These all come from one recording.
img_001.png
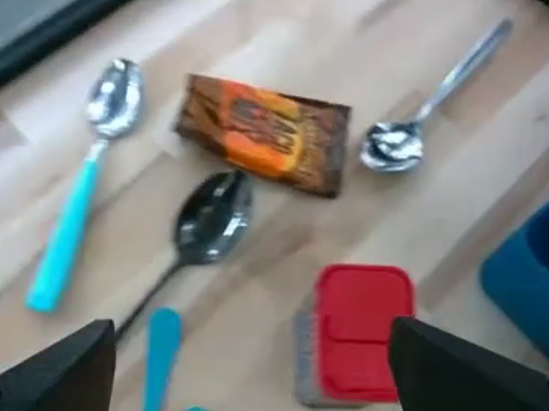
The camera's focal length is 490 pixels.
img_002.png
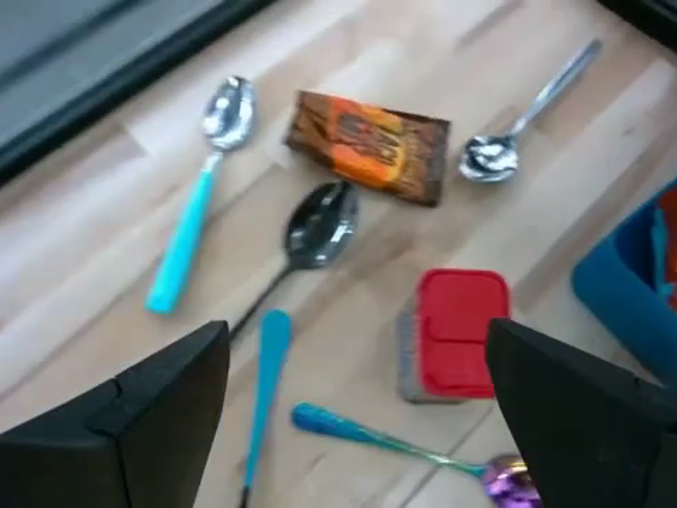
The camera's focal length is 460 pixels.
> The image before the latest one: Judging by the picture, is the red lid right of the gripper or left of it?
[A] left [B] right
[B] right
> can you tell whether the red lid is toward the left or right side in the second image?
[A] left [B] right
[B] right
